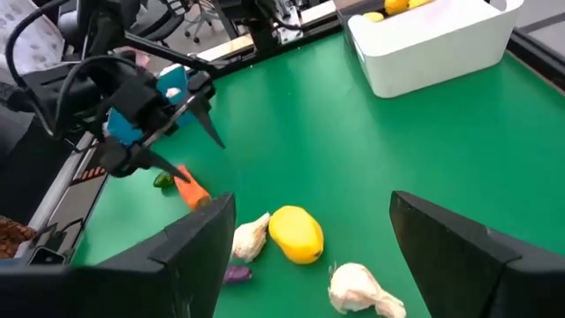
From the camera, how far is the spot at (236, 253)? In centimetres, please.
32.2

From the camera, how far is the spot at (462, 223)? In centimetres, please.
7.5

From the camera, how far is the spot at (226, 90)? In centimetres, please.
63.6

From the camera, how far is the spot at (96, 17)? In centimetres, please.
34.5

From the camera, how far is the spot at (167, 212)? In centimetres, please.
44.9

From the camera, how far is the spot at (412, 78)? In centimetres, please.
40.6

